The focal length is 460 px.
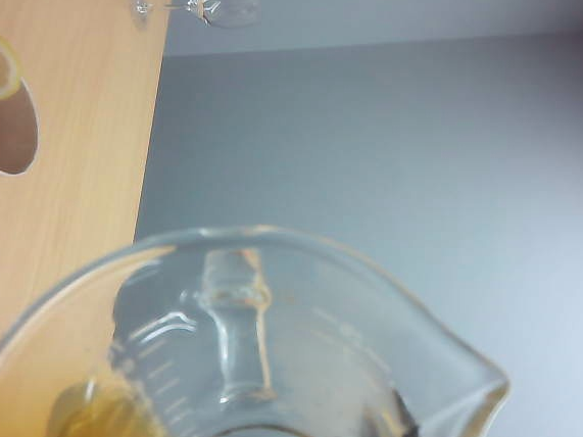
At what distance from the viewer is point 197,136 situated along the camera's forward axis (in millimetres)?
2177

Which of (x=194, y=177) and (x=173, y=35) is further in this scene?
(x=173, y=35)

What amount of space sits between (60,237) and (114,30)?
340 mm

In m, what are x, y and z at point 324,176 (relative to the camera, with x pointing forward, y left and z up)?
(1.928, -0.136, 0.176)

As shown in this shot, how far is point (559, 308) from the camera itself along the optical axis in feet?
4.82

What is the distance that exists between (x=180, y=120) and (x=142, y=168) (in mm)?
1557

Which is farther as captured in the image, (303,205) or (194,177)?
(194,177)

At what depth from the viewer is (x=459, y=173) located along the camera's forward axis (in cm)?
180.6

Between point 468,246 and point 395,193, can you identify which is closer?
point 468,246

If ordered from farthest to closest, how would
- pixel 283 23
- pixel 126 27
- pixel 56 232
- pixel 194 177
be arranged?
pixel 283 23, pixel 194 177, pixel 126 27, pixel 56 232

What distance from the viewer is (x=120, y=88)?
70.2 centimetres

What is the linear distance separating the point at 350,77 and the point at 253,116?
0.50 meters

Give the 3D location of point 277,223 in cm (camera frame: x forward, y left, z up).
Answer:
(184.0, 5.7, -1.8)

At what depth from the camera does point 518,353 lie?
1.42m

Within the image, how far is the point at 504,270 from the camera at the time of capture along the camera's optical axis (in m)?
1.57

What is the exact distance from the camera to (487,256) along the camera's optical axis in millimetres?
1601

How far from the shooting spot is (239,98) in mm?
2270

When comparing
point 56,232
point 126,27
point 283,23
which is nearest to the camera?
point 56,232

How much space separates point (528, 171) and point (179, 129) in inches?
60.02

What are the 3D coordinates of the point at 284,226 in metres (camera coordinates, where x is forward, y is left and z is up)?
(1.825, 0.028, -0.030)

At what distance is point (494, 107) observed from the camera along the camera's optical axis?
6.389 feet

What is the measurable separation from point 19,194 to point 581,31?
2416 millimetres

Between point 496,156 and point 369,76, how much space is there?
2.357 ft
